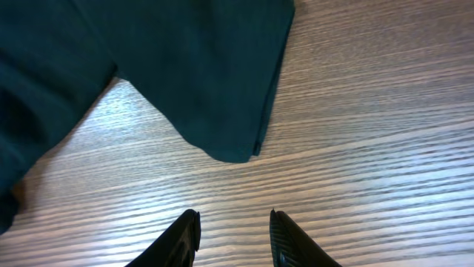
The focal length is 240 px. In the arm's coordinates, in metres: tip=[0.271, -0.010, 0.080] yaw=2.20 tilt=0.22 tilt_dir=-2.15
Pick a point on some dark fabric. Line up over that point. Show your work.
Dark fabric: at (195, 49)
Going straight down, the gripper lands at: (244, 151)
Offset right in the image ≈ -0.036 m
Offset up in the image ≈ 0.074 m
Image right, in the arm's axes = (cos(yaw), sin(yaw)) = (cos(2.20), sin(2.20)) = (-0.589, 0.808)
Image up, in the arm's axes = (-sin(yaw), cos(yaw)) = (-0.808, -0.589)
Move = offset right × image right + offset up × image up = -0.036 × (-0.589, 0.808) + 0.074 × (-0.808, -0.589) = (-0.039, -0.073) m
New position = tip + move = (0.271, -0.010) + (-0.039, -0.073) = (0.232, -0.083) m
Length of the move = √((-0.039)² + (-0.073)²) = 0.083 m
Lined up before the move (within 0.02 m)? 0.083 ≥ 0.02, so no
